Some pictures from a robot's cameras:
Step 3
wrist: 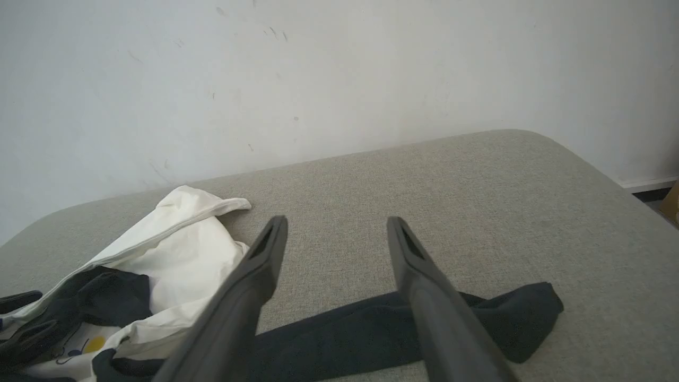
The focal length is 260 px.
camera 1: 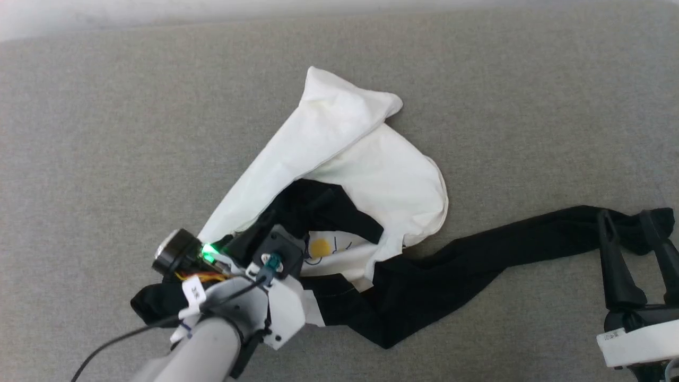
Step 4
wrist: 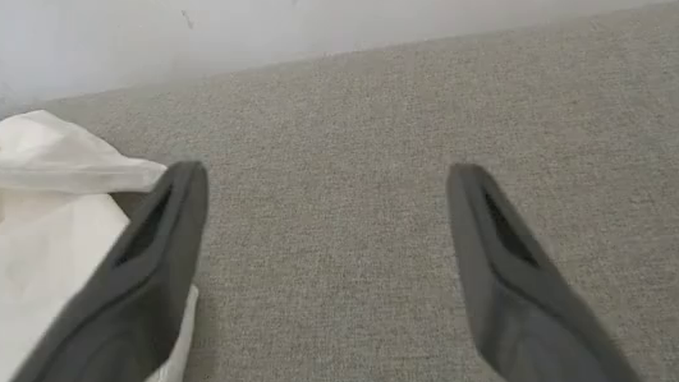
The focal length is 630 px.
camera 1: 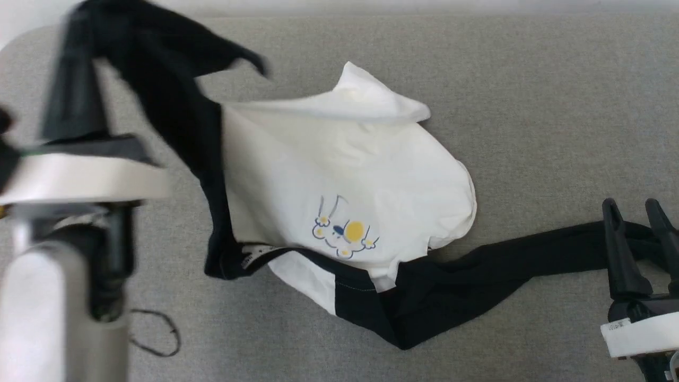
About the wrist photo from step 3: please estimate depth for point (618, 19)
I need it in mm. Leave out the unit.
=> 422
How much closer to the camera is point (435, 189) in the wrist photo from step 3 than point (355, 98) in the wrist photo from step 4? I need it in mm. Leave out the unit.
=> 59
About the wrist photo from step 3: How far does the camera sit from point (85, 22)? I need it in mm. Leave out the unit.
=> 453
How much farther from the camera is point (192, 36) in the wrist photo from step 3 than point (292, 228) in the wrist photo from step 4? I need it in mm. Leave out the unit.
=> 151
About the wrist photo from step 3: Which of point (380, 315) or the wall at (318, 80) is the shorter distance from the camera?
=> point (380, 315)
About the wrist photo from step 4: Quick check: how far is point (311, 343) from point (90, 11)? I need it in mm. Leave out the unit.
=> 457
